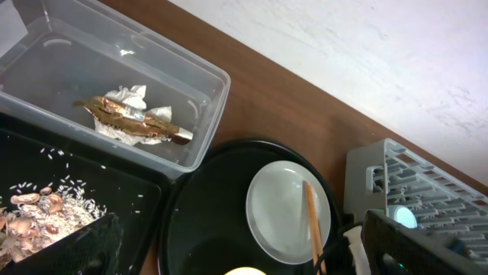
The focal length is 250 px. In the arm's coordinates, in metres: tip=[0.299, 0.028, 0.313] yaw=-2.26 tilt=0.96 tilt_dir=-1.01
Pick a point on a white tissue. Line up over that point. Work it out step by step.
White tissue: at (130, 96)
Where the gripper would land: (152, 245)
Gap right in the picture ≈ -0.071 m
Gap up in the picture ≈ 0.209 m
Picture right, in the arm's axes = (cos(yaw), sin(yaw)) = (cos(-2.26), sin(-2.26)) = (-0.636, -0.772)
Picture up, in the arm's axes = (-sin(yaw), cos(yaw)) = (0.772, -0.636)
Move = gap right × picture right + gap up × picture up = -0.071 × (-0.636, -0.772) + 0.209 × (0.772, -0.636) = (0.207, -0.078) m
New position = tip + move = (0.299, 0.028) + (0.207, -0.078) = (0.506, -0.050) m
Length of the move = √(0.207² + (-0.078)²) = 0.221 m
Lined up to begin with (within 0.02 m)? 0.221 ≥ 0.02, so no
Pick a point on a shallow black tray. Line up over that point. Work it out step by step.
Shallow black tray: at (209, 245)
Where the gripper would land: (152, 245)
Gap right in the picture ≈ 0.090 m
Gap up in the picture ≈ 0.002 m
Picture right, in the arm's axes = (cos(yaw), sin(yaw)) = (cos(-2.26), sin(-2.26)) = (-0.636, -0.772)
Picture up, in the arm's axes = (-sin(yaw), cos(yaw)) = (0.772, -0.636)
Move = gap right × picture right + gap up × picture up = 0.090 × (-0.636, -0.772) + 0.002 × (0.772, -0.636) = (-0.056, -0.071) m
New position = tip + move = (0.299, 0.028) + (-0.056, -0.071) = (0.243, -0.043) m
Length of the move = √((-0.056)² + (-0.071)²) = 0.090 m
Lined up to begin with (within 0.02 m)? 0.090 ≥ 0.02, so no
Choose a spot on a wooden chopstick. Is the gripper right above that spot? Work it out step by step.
Wooden chopstick: at (317, 249)
Where the gripper would land: (152, 245)
Gap right in the picture ≈ 0.288 m
Gap up in the picture ≈ -0.002 m
Picture right, in the arm's axes = (cos(yaw), sin(yaw)) = (cos(-2.26), sin(-2.26)) = (-0.636, -0.772)
Picture up, in the arm's axes = (-sin(yaw), cos(yaw)) = (0.772, -0.636)
Move = gap right × picture right + gap up × picture up = 0.288 × (-0.636, -0.772) + (-0.002) × (0.772, -0.636) = (-0.185, -0.221) m
New position = tip + move = (0.299, 0.028) + (-0.185, -0.221) = (0.114, -0.193) m
Length of the move = √((-0.185)² + (-0.221)²) = 0.288 m
Lined up (within 0.02 m)? 0.288 ≥ 0.02, so no
